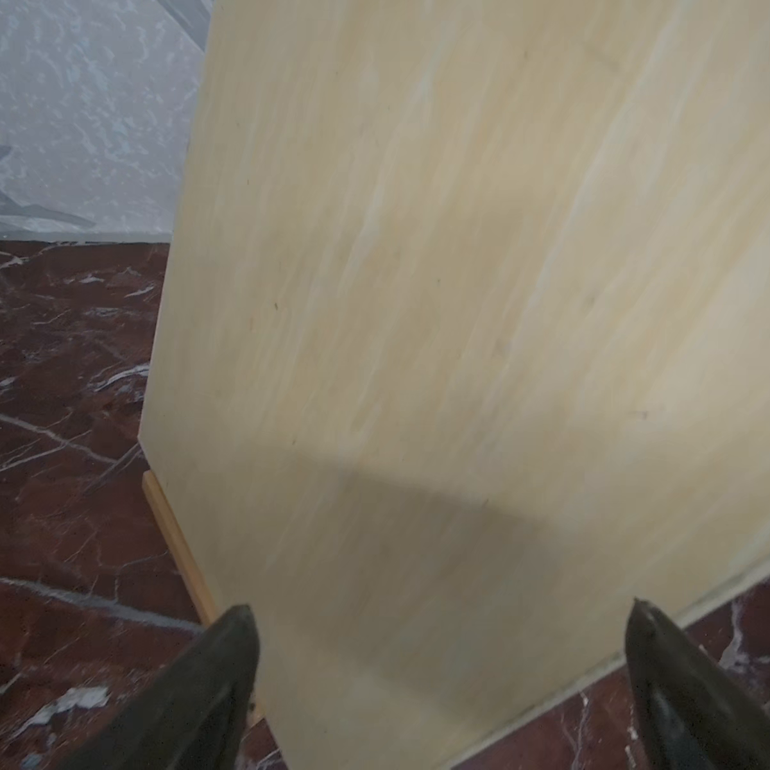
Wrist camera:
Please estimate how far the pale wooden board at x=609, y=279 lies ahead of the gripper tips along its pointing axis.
Still 4.6 cm.
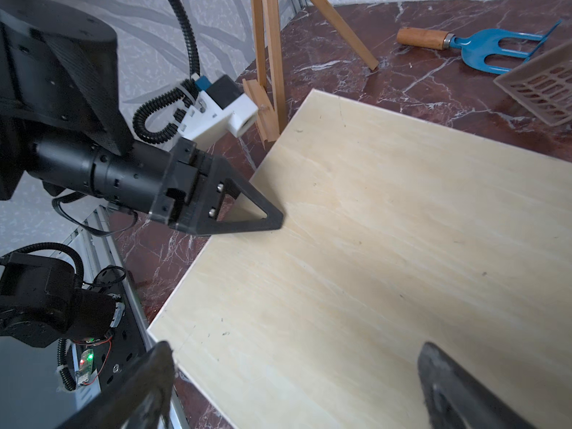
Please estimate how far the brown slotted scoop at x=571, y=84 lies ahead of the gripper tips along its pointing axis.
Still 24.5 cm.
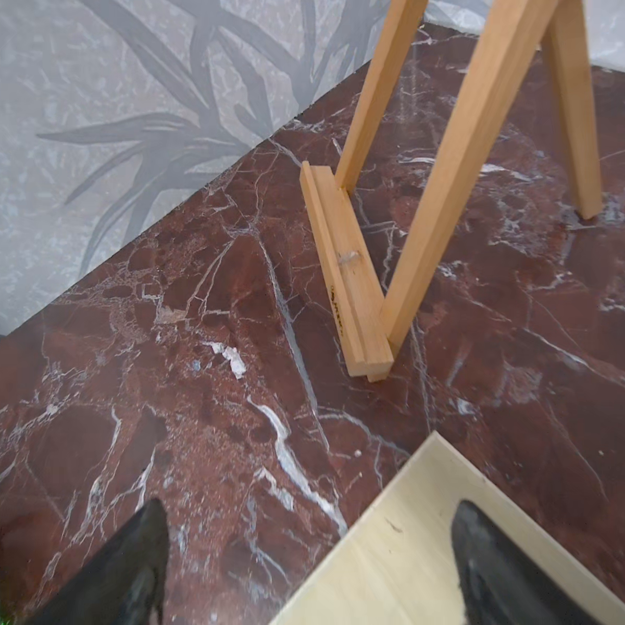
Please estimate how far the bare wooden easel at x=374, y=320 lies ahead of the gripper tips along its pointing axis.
Still 14.7 cm.
